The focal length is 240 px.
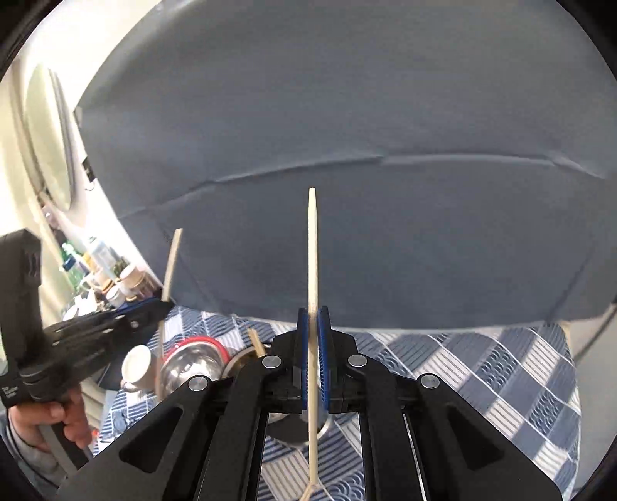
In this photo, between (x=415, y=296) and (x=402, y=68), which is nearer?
(x=402, y=68)

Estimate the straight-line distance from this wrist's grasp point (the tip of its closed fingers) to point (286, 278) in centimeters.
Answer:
25.0

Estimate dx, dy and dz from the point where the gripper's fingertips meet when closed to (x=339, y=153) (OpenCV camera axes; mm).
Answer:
(31, -141, 95)

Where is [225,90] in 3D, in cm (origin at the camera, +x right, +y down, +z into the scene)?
(-9.1, -18.5, 20.4)

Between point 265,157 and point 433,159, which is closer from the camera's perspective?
point 433,159

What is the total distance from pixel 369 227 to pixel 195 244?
0.298m

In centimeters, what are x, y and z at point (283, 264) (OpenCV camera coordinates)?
(-3.5, 1.1, 35.8)

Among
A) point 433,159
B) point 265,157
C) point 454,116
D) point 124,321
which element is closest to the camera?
point 124,321

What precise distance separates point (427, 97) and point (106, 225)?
740 mm

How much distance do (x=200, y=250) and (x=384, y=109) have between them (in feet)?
1.192

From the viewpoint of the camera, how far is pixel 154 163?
0.294m

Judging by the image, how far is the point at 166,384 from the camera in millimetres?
362

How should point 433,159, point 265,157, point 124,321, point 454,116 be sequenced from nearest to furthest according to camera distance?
point 124,321
point 454,116
point 433,159
point 265,157

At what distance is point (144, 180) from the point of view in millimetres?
323

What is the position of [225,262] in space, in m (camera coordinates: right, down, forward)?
(-0.143, 0.009, 0.398)

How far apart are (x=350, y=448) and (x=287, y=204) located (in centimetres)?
35.6

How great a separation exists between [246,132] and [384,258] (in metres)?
0.227

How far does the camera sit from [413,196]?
0.751 feet

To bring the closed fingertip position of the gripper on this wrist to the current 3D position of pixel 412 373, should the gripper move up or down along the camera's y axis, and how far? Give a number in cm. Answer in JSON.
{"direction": "down", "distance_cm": 15.3}

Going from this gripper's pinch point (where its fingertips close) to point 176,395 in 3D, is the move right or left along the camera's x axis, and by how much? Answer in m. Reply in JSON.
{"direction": "left", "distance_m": 0.042}

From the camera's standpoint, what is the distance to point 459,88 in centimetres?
14.1

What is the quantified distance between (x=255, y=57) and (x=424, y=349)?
477mm

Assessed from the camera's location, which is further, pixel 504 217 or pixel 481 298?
pixel 481 298

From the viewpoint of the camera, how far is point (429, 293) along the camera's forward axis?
1.027 ft

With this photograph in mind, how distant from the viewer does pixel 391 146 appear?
202 millimetres

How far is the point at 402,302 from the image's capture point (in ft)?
1.120

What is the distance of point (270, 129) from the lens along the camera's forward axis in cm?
22.5
